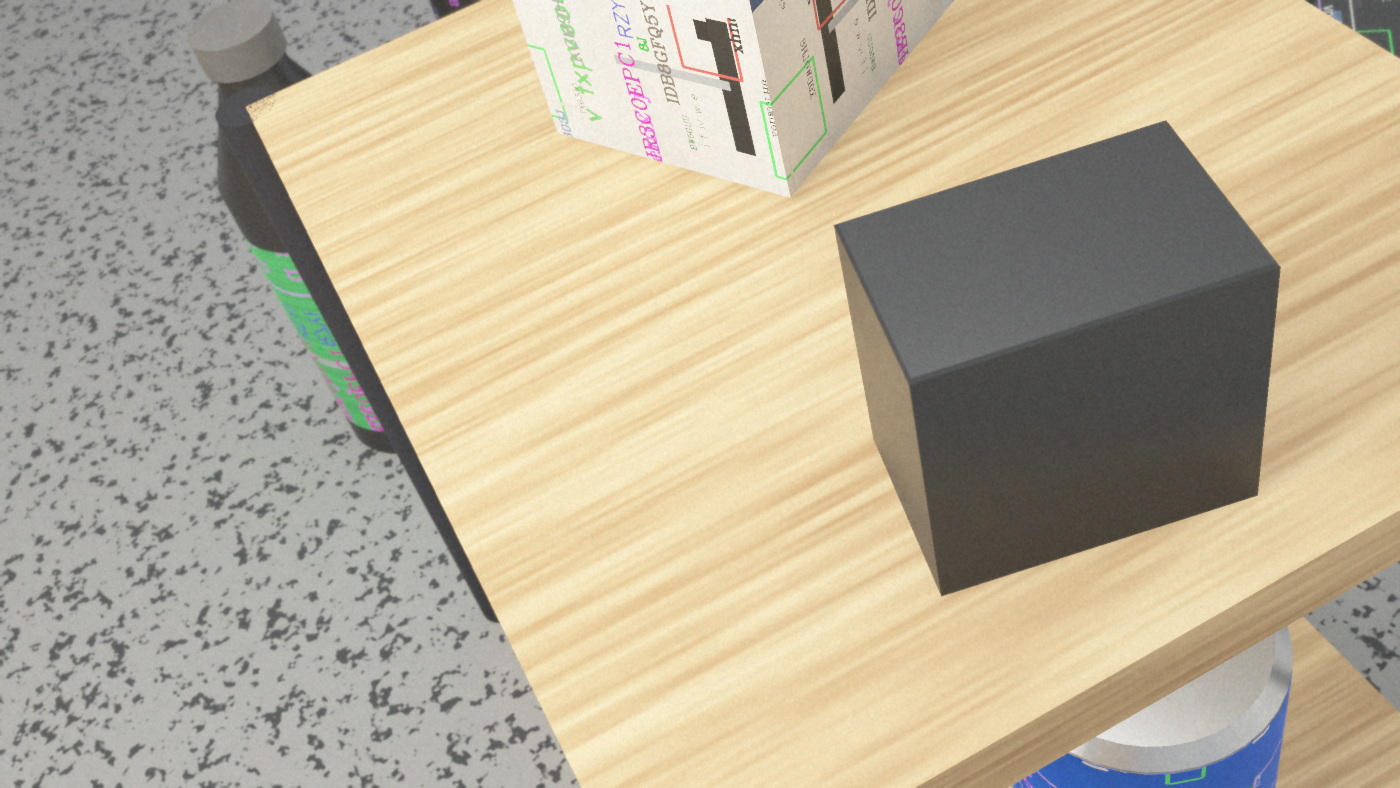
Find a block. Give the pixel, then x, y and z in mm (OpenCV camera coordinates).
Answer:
(1062, 353), at (53, -6, 222)

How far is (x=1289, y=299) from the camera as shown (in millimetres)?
287

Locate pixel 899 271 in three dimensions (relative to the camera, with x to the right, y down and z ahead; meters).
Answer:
(0.031, -0.019, 0.235)

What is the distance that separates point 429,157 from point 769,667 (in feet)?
0.57

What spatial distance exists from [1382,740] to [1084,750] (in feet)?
0.53

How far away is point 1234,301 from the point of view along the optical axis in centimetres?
22.3

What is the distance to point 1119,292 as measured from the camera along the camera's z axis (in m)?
0.22

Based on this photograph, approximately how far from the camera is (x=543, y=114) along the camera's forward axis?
37.5cm

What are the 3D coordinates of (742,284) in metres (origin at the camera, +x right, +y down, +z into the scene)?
(0.009, -0.023, 0.320)

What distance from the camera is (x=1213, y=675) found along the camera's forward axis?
343mm

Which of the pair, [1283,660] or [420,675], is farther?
[420,675]

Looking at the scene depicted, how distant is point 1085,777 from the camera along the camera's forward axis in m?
0.35

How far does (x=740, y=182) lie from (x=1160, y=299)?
0.14m

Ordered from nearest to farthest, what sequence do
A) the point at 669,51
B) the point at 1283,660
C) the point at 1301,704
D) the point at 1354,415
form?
the point at 1354,415
the point at 669,51
the point at 1283,660
the point at 1301,704

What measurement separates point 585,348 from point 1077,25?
0.14m

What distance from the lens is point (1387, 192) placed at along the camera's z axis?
0.30m

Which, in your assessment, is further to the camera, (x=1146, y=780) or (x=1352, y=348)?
(x=1146, y=780)

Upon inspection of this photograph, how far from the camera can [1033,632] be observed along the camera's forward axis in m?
0.25
